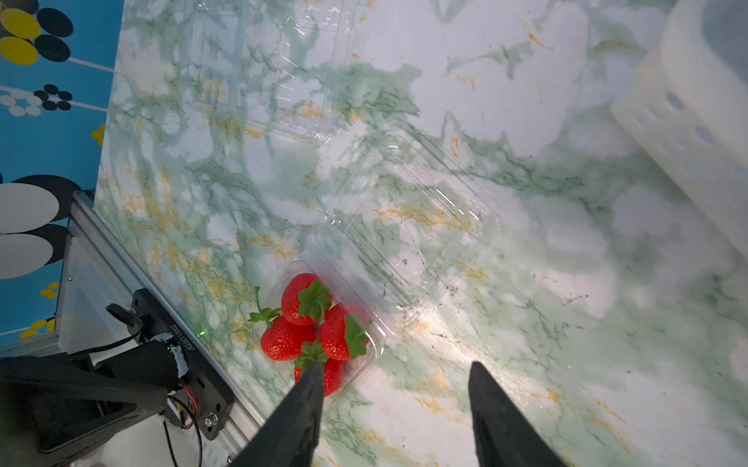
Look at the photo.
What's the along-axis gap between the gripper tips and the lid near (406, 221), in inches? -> 4.5 in
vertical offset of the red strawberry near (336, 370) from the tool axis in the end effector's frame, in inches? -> down 4.1 in
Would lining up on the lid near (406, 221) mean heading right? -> yep
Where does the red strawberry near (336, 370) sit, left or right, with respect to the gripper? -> left
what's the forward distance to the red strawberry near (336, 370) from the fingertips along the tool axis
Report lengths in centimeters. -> 7.9 cm
